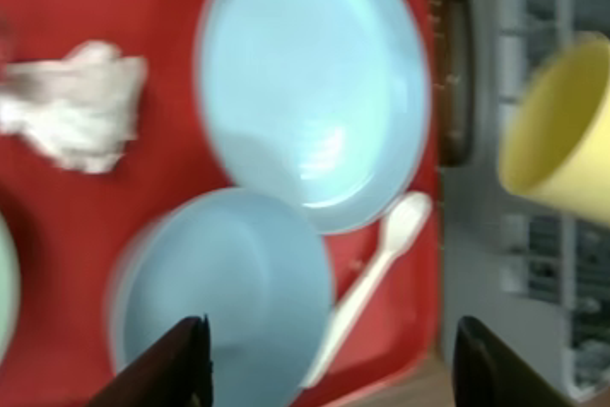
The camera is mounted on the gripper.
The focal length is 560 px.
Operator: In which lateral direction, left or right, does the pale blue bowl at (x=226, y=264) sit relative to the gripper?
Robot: Going by the photo, left.
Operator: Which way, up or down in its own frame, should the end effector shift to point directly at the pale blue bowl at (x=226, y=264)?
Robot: Shift down.
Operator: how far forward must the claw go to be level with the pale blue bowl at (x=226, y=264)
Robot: 0.179 metres along the approach axis.
